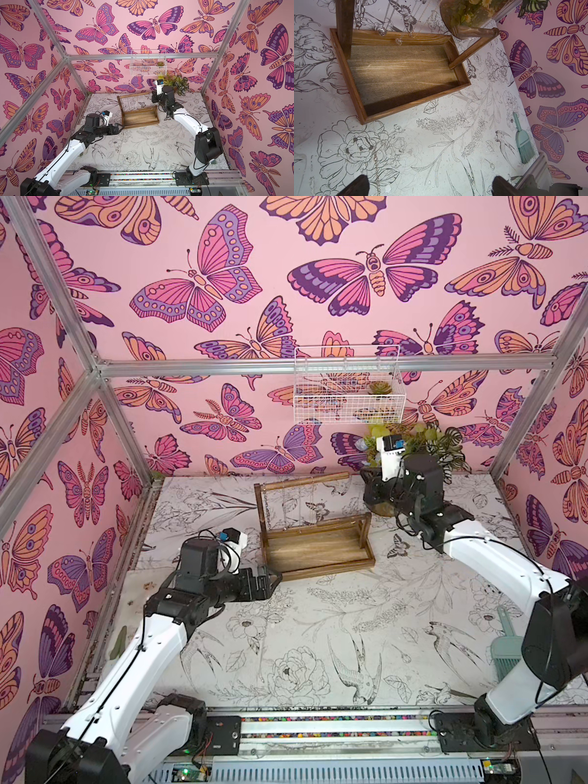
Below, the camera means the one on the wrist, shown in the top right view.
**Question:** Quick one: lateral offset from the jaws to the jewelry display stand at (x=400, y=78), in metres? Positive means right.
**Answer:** -0.069

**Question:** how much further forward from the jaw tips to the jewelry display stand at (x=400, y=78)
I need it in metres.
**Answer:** 0.226

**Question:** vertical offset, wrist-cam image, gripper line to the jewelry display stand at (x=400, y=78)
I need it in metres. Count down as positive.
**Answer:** -0.019

